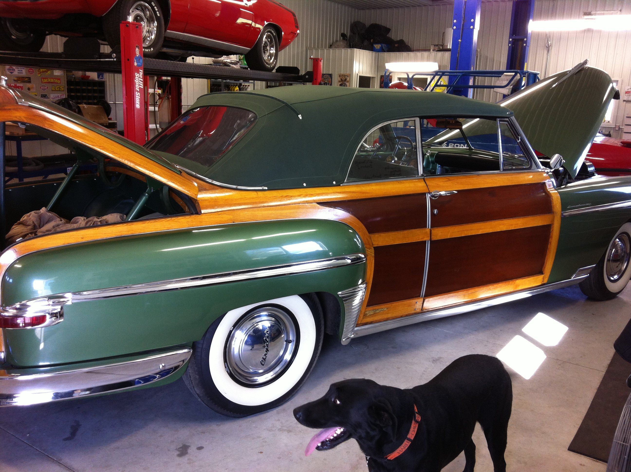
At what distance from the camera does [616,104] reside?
46.4 feet

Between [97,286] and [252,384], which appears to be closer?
[97,286]

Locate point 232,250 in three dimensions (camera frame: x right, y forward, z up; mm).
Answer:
(-364, 2295, -62)

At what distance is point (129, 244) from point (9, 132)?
241 inches

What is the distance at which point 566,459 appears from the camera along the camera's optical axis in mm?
2426

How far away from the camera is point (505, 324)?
12.8 feet

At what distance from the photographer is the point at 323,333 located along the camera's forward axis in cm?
279

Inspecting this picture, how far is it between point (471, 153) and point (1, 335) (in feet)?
10.6

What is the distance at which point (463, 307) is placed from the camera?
3344 millimetres

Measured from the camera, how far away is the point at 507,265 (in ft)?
11.5

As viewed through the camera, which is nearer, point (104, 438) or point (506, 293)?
point (104, 438)

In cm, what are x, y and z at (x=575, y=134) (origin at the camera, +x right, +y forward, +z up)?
(202, 405, 78)

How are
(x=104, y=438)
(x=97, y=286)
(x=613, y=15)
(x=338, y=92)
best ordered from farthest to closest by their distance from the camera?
(x=613, y=15), (x=338, y=92), (x=104, y=438), (x=97, y=286)

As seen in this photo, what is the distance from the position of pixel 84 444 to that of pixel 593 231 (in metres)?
3.63

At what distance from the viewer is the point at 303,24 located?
16891 millimetres

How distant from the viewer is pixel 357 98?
3.05 metres

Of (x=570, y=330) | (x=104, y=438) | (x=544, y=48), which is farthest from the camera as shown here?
(x=544, y=48)

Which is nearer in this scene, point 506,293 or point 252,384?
point 252,384

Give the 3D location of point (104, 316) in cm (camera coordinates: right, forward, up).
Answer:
(-82, 202, -31)

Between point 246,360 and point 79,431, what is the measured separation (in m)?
0.84

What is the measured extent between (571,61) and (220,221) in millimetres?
15692

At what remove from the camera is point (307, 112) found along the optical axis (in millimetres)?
2902

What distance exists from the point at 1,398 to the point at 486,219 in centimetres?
270
